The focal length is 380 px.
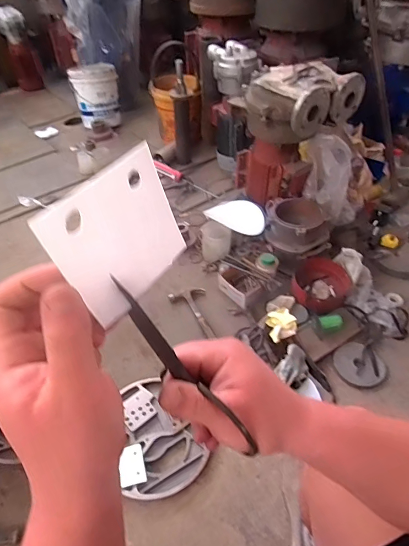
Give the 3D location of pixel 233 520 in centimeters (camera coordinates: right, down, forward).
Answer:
(7.2, 61.3, 93.0)

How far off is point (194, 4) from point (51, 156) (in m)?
1.322

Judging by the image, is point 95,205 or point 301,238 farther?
point 301,238

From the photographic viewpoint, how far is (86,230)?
9.02 inches

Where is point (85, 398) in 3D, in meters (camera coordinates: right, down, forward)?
(-0.065, 0.069, 0.207)

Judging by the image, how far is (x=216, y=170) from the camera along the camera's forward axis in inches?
91.03

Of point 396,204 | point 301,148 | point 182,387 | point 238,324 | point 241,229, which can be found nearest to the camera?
point 182,387

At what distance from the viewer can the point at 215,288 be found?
1.512 metres

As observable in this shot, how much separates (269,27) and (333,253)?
1362 millimetres

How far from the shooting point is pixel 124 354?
128.3cm

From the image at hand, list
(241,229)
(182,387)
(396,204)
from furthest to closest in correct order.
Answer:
(396,204)
(241,229)
(182,387)

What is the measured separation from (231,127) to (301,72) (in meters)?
0.590

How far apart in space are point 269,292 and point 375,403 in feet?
1.639

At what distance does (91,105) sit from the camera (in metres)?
2.614

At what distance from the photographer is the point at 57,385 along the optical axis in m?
0.203

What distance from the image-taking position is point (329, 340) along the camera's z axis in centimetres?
135.5

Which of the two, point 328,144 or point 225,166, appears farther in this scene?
point 225,166

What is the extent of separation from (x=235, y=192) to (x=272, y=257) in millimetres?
598

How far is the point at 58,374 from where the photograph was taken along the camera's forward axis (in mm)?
204

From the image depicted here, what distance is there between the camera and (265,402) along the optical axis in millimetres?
295

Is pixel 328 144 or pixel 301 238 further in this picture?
pixel 328 144

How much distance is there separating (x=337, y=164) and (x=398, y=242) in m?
0.452

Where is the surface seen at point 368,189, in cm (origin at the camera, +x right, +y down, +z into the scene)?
(83.4, -42.2, 191.2)
